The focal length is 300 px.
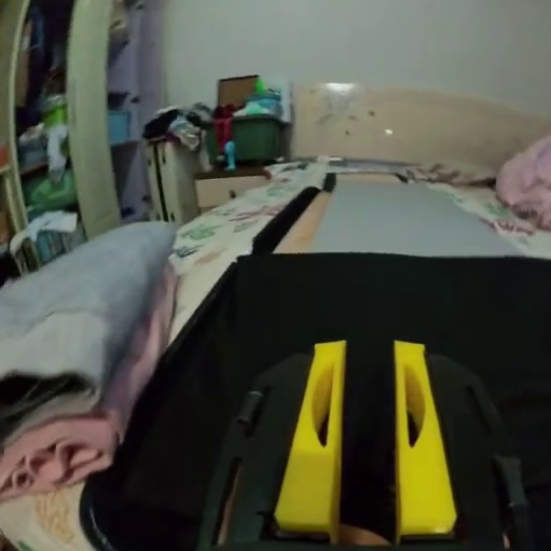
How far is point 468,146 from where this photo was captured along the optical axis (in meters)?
2.045

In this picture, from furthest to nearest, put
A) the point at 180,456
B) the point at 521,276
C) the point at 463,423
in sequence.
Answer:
the point at 521,276
the point at 180,456
the point at 463,423

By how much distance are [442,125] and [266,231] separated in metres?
2.227

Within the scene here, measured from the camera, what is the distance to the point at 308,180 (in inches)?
64.21

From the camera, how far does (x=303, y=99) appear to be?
7.855 ft

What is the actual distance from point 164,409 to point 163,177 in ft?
8.466

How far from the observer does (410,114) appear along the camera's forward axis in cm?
214.5

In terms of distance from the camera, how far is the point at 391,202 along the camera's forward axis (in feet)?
3.241

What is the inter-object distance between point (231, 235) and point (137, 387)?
1.687ft

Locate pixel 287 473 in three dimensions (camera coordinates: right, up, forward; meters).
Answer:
(0.000, -0.048, 0.064)

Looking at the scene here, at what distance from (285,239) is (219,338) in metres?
0.345

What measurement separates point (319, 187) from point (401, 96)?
1494 millimetres

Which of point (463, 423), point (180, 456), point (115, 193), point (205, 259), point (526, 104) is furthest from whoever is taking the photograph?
point (115, 193)

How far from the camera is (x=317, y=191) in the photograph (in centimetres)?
116.9

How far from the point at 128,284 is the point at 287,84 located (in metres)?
2.637

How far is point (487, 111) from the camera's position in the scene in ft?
6.286

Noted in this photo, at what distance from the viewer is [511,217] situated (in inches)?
34.13

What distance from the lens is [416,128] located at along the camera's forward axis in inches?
84.80

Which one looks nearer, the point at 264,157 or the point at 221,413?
the point at 221,413

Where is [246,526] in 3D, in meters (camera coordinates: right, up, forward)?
(-0.011, -0.054, 0.053)

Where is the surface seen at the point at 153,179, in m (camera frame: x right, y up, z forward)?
(-1.066, 0.830, 2.544)

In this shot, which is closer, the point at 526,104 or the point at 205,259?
the point at 205,259
